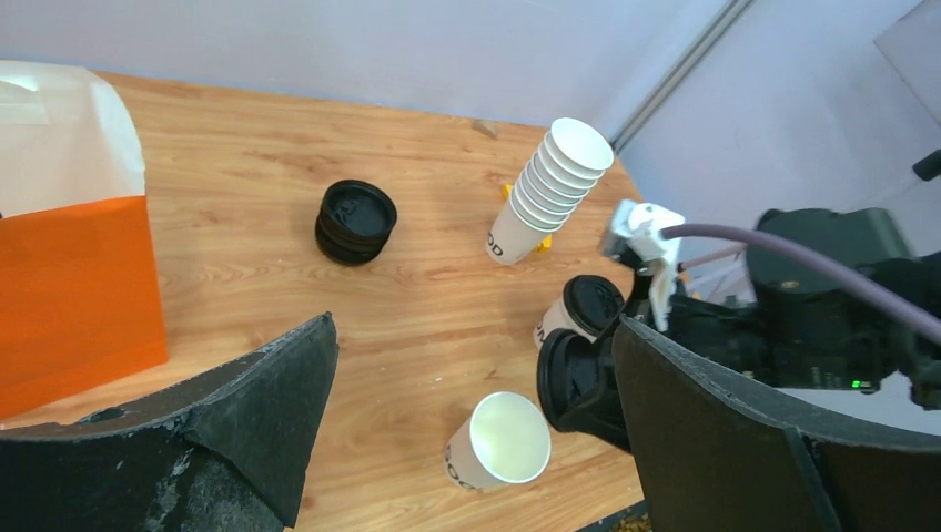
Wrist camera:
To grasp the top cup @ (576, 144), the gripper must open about 0.085 m.
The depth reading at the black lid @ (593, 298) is 0.613 m.
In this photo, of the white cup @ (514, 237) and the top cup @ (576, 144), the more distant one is the white cup.
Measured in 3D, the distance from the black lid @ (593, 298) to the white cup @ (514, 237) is 0.145 m.
